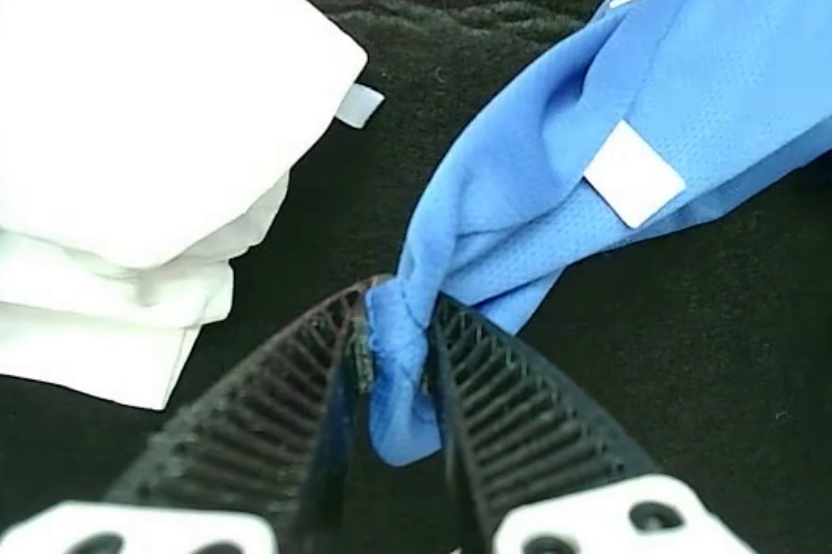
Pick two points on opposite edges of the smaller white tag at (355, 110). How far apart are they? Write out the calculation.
Actual span ≈ 1.4 cm
Edge pixels: (348, 124), (370, 88)
Span in pixels = √((370 − 348)² + (124 − 88)²) = 42 px
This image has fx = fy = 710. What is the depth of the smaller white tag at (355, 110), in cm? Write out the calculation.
Depth = focal length × actual span ÷ span in pixels = 710 × 1.4 ÷ 42 = 23.7 cm
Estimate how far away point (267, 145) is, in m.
0.18
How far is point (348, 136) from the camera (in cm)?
22.9
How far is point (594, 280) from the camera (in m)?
0.25
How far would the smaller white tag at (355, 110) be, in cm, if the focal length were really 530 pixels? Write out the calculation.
Depth = focal length × actual span ÷ span in pixels = 530 × 1.4 ÷ 42 = 17.7 cm
